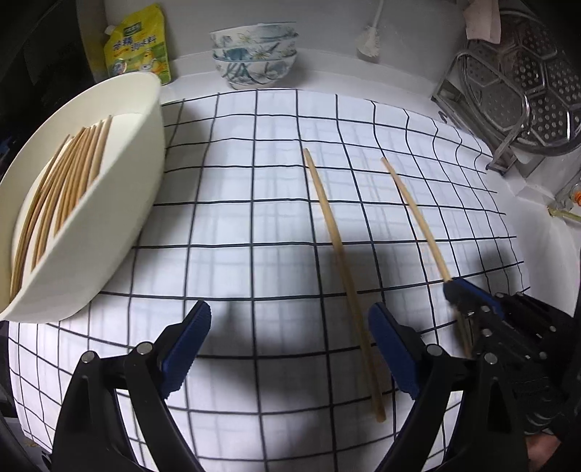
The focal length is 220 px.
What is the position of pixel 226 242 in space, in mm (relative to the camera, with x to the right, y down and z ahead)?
(-46, -1, 157)

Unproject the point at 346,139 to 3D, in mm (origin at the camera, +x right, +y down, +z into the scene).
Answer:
(62, -114, 220)

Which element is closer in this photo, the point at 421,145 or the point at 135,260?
the point at 135,260

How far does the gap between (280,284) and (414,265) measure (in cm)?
11.2

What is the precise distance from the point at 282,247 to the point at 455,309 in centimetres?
16.2

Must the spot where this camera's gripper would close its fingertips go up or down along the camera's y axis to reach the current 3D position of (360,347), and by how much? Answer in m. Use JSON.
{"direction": "down", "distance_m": 0.035}

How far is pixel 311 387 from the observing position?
0.12 m

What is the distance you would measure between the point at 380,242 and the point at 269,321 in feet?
0.34

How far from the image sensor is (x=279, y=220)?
0.17 m

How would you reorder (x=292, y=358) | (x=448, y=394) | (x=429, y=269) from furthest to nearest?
(x=429, y=269)
(x=292, y=358)
(x=448, y=394)

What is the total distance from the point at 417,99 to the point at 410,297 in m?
0.41

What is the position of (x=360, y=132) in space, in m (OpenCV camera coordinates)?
(0.082, -0.129, 0.228)

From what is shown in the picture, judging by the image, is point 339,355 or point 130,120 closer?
point 339,355

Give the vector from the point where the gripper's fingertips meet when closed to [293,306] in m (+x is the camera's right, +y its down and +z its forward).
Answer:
(0.002, 0.007, 0.012)

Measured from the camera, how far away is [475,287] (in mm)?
132

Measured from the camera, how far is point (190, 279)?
0.14 meters

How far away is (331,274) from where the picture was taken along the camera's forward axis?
15.4 centimetres

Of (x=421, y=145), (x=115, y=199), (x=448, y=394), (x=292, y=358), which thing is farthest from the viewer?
(x=421, y=145)

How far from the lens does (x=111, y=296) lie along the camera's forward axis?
0.417 ft

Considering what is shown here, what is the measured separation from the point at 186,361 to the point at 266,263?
0.09m

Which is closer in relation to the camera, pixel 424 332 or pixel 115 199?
pixel 115 199

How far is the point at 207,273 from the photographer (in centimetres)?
14.6

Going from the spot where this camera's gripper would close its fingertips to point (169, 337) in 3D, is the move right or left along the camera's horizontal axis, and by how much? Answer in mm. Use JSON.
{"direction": "left", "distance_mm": 50}

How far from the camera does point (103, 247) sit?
10.2cm

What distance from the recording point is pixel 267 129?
0.21m

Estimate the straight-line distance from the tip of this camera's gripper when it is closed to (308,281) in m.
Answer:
0.03

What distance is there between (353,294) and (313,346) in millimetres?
46
